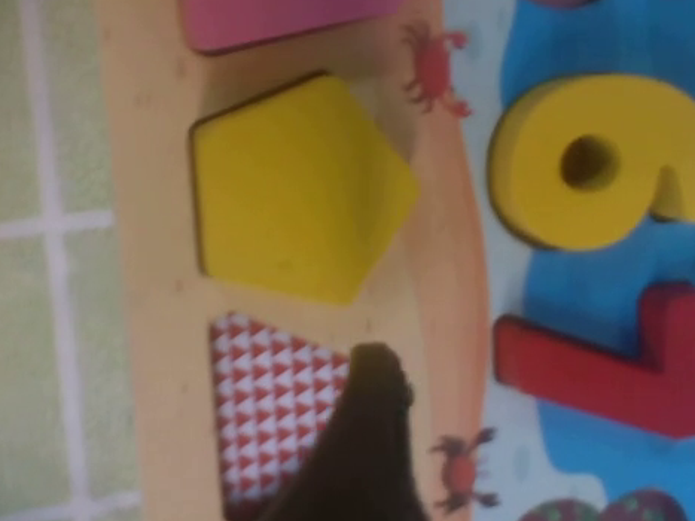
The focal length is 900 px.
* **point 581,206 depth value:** 0.159m
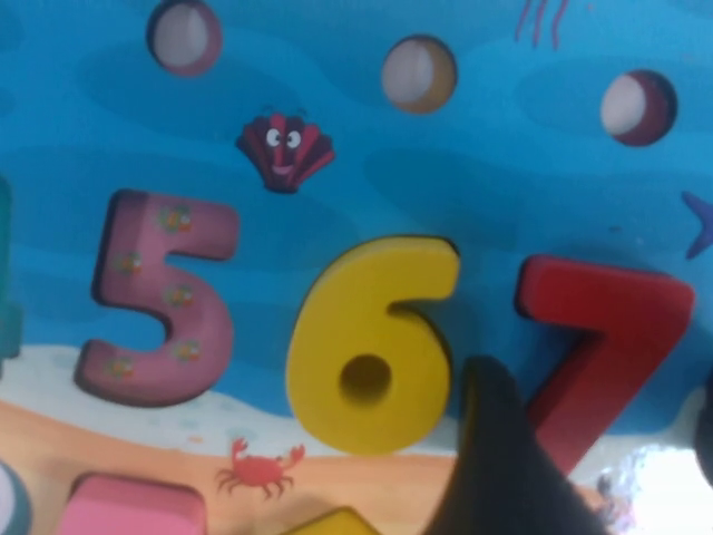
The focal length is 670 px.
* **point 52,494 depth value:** 0.137m
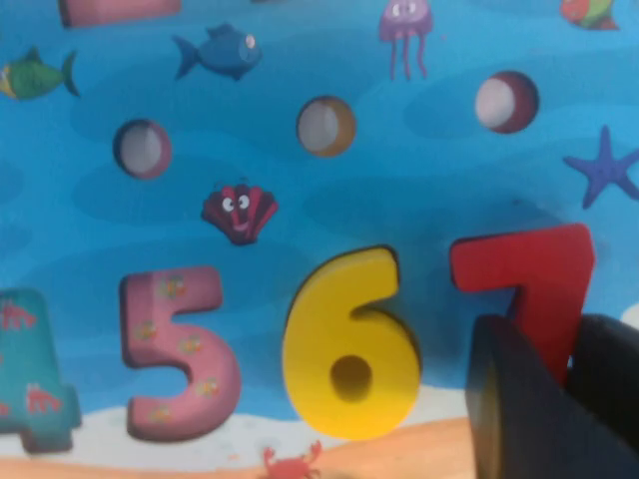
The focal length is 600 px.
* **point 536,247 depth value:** 0.109m
